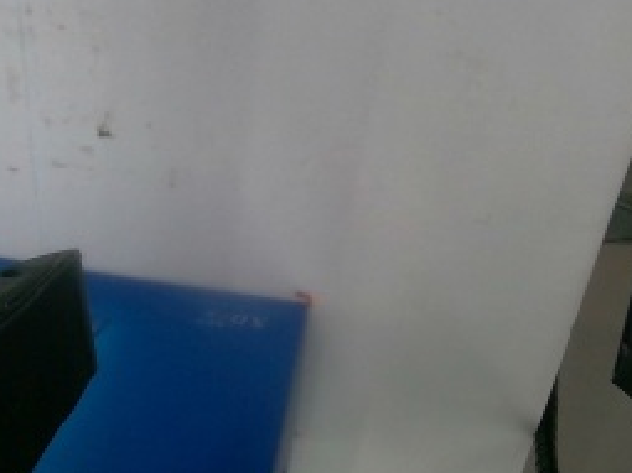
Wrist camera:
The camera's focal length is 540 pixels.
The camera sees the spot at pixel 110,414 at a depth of 19.7 centimetres.
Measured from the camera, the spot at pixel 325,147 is 26.7 centimetres away.
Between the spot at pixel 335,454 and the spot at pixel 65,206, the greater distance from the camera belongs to the spot at pixel 335,454.
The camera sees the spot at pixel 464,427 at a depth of 31.9 centimetres.
